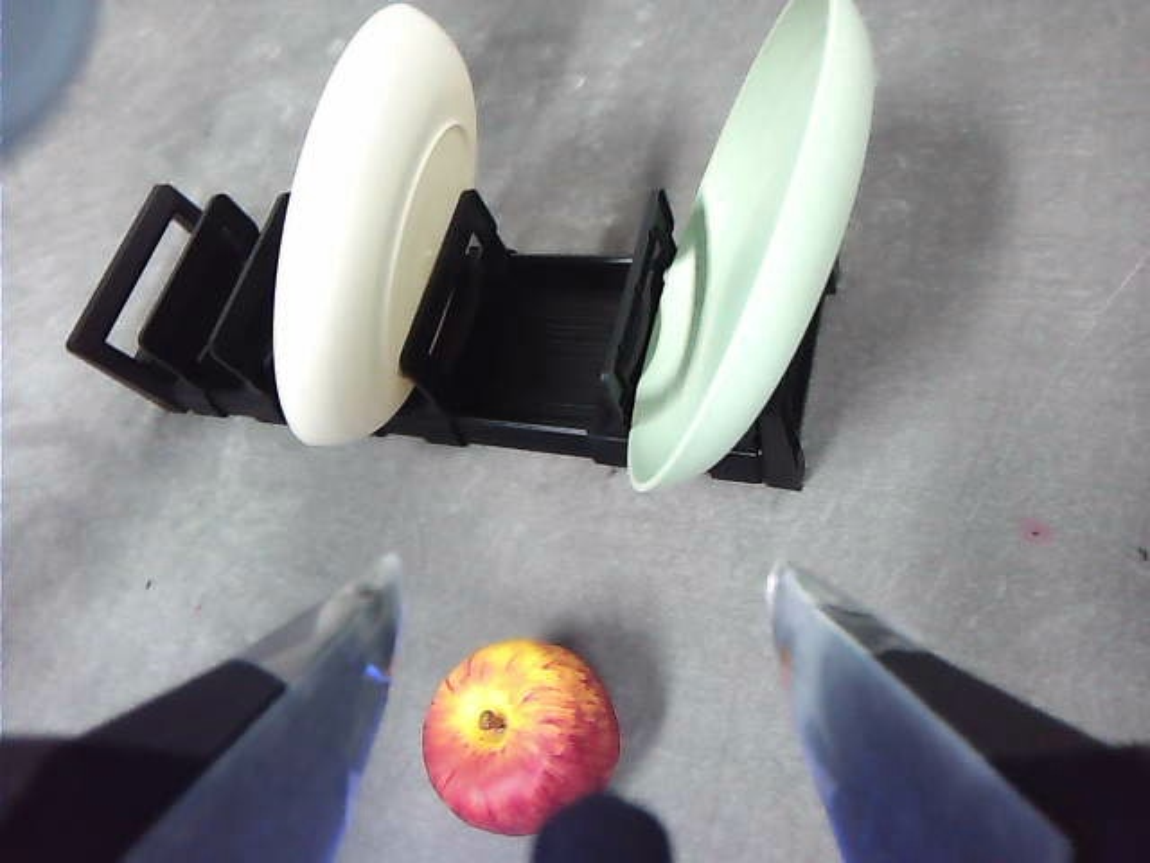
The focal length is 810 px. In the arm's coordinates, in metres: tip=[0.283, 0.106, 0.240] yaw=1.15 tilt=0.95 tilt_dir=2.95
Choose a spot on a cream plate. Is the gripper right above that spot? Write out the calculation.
Cream plate: at (369, 223)
Spot straight below the gripper: (751, 781)
Error right in the picture ≈ -0.103 m
Error up in the picture ≈ 0.169 m
Picture right, in the arm's axes = (cos(yaw), sin(yaw)) = (cos(1.15), sin(1.15)) = (0.408, 0.913)
Picture up, in the arm's axes = (-sin(yaw), cos(yaw)) = (-0.913, 0.408)
Move = error right × picture right + error up × picture up = -0.103 × (0.408, 0.913) + 0.169 × (-0.913, 0.408) = (-0.196, -0.025) m
Target = tip + move = (0.283, 0.106) + (-0.196, -0.025) = (0.087, 0.081) m
Length of the move = √((-0.196)² + (-0.025)²) = 0.198 m
Lined up (within 0.02 m)? 0.198 ≥ 0.02, so no
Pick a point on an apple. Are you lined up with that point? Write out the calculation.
Apple: at (523, 734)
Spot straight below the gripper: (751, 781)
Error right in the picture ≈ -0.073 m
Error up in the picture ≈ 0.010 m
Picture right, in the arm's axes = (cos(yaw), sin(yaw)) = (cos(1.15), sin(1.15)) = (0.408, 0.913)
Picture up, in the arm's axes = (-sin(yaw), cos(yaw)) = (-0.913, 0.408)
Move = error right × picture right + error up × picture up = -0.073 × (0.408, 0.913) + 0.010 × (-0.913, 0.408) = (-0.039, -0.063) m
Target = tip + move = (0.283, 0.106) + (-0.039, -0.063) = (0.244, 0.043) m
Length of the move = √((-0.039)² + (-0.063)²) = 0.074 m
Lined up (within 0.02 m)? 0.074 ≥ 0.02, so no
